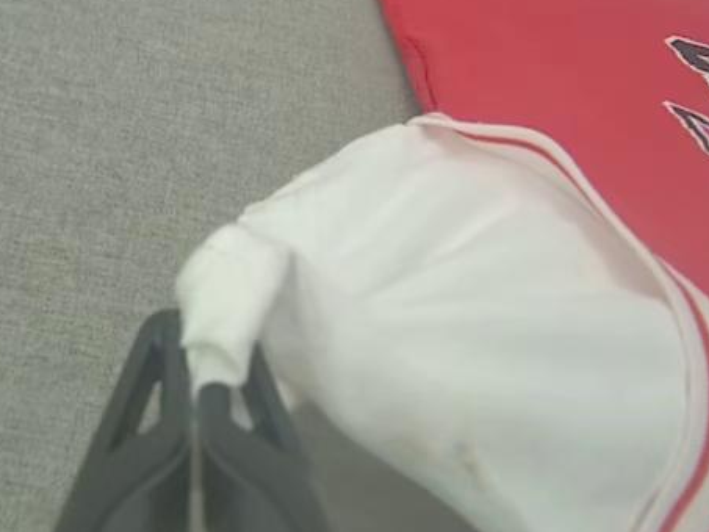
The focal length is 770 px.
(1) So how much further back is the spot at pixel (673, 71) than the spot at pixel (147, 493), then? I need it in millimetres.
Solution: 270 mm.
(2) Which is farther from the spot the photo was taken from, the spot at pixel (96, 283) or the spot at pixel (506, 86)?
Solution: The spot at pixel (506, 86).
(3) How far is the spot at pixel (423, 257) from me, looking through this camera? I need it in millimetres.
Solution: 154 mm.
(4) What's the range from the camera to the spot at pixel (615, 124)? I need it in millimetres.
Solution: 290 mm.
